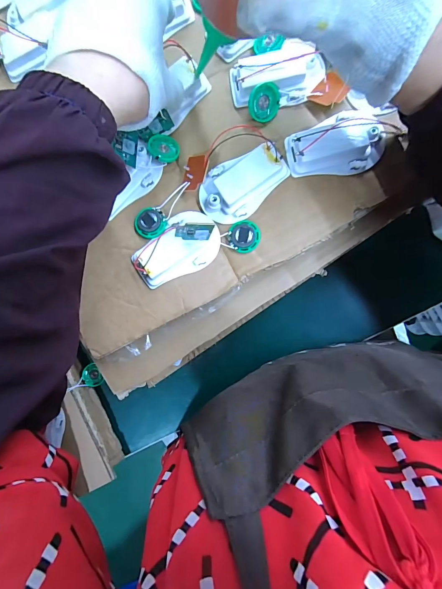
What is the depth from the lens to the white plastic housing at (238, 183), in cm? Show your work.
Edges: (208, 216), (275, 148)
Real size across the view ~ 8.3 cm
Size in pixels = sqrt((275 - 208)**2 + (216 - 148)**2) = 95 px
Focal length ~ 320 px
Depth = focal length * real size / size in pixels = 320 * 8.3 / 95 = 28.0 cm
